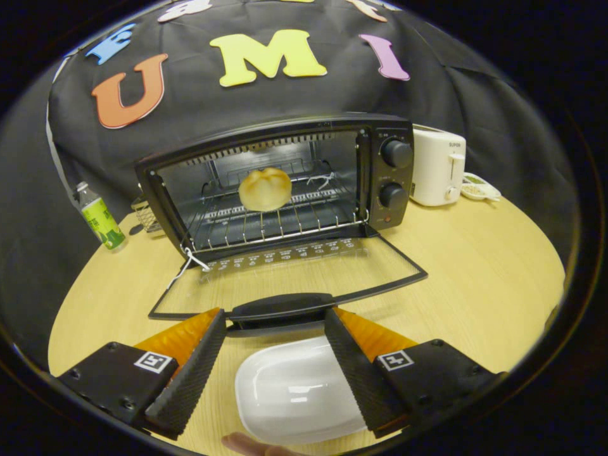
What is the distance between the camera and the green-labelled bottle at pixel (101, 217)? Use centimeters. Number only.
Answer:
28.5
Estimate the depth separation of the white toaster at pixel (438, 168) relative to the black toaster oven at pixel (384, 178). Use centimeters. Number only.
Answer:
5.2
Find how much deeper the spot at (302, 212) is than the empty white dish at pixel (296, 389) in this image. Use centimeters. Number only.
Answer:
20.9
